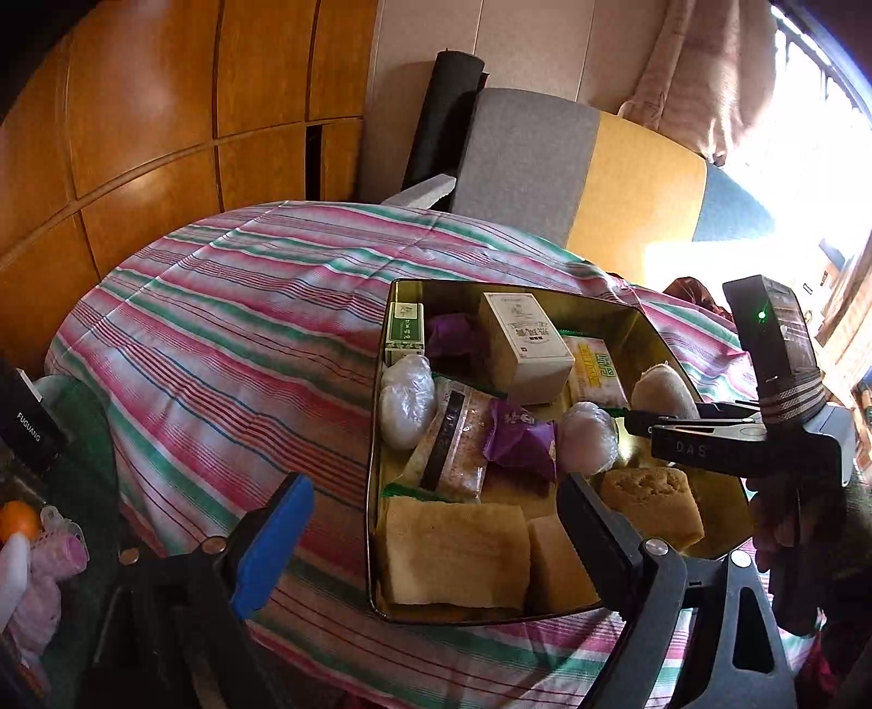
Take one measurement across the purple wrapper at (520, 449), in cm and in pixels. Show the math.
Real size ~ 3.9 cm
Edges: (514, 470), (531, 414)
Size in the image = sqrt((531 - 514)**2 + (470 - 414)**2) = 59 px
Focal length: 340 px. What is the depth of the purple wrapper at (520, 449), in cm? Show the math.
Distance = focal length * real size / size in the image = 340 * 3.9 / 59 = 22.5 cm
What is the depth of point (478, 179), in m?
0.882
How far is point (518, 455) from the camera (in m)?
0.210
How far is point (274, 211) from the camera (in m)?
0.541
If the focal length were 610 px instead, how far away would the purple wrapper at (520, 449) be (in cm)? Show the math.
Distance = focal length * real size / size in the image = 610 * 3.9 / 59 = 40.3 cm
